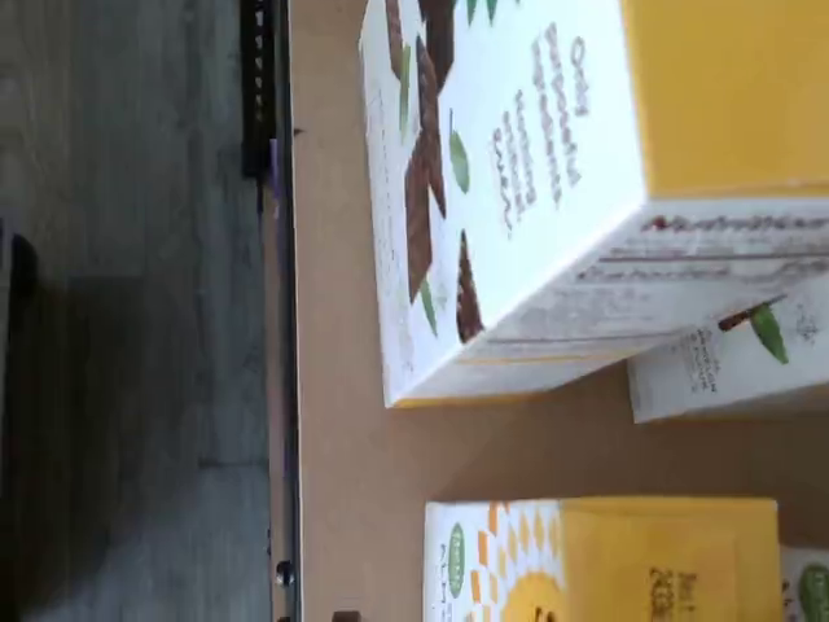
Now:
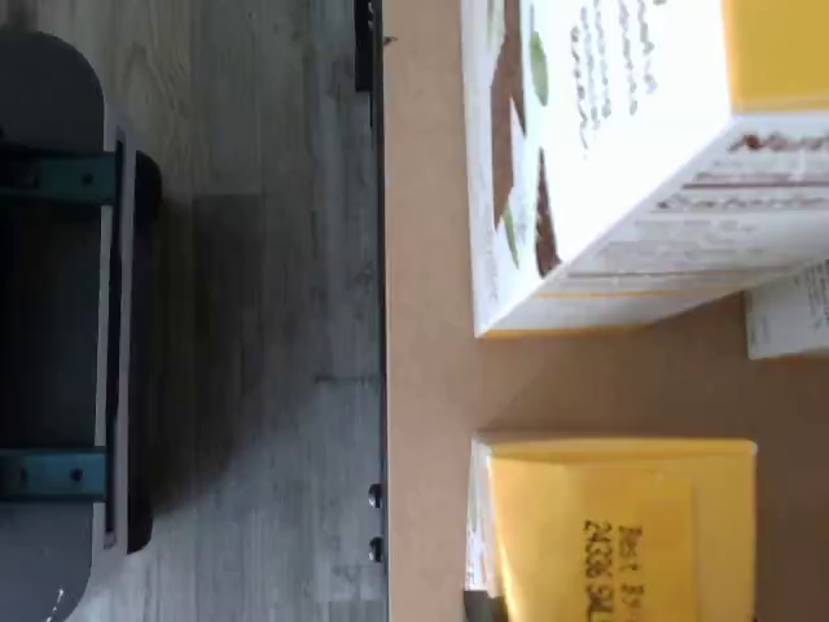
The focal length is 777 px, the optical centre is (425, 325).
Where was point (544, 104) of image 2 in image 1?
[465, 191]
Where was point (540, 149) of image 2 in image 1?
[462, 230]
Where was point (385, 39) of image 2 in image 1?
[294, 131]
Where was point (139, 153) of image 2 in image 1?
[16, 236]
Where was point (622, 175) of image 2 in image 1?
[547, 251]
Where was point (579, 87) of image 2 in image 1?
[502, 178]
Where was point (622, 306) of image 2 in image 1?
[528, 373]
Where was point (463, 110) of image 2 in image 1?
[369, 196]
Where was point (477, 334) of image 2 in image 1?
[388, 404]
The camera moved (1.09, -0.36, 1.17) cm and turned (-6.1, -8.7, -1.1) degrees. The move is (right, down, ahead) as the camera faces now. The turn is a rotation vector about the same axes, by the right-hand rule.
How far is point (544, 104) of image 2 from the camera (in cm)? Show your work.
Same point in image 1: (465, 191)
Lens distortion: small
Corrected for the turn = (465, 191) rotated by (6.1, 8.7, 1.1) degrees = (591, 102)
Shift in x = 591 - 544 = 47 px
Pixels from centre = 591 - 425 = 166 px
Depth = (focal length × move right - pixels from centre × move ahead) / shift = (777 × 1.09 - 166 × 1.17) / 47 = (846.93 - 194.22) / 47 = 652.71 / 47 = 13.9 cm
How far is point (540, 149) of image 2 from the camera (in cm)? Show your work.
Same point in image 1: (462, 230)
Lens distortion: small
Corrected for the turn = (462, 230) rotated by (6.1, 8.7, 1.1) degrees = (587, 144)
Shift in x = 587 - 540 = 47 px
Pixels from centre = 587 - 425 = 162 px
Depth = (focal length × move right - pixels from centre × move ahead) / shift = (777 × 1.09 - 162 × 1.17) / 47 = (846.93 - 189.54) / 47 = 657.39 / 47 = 14.0 cm
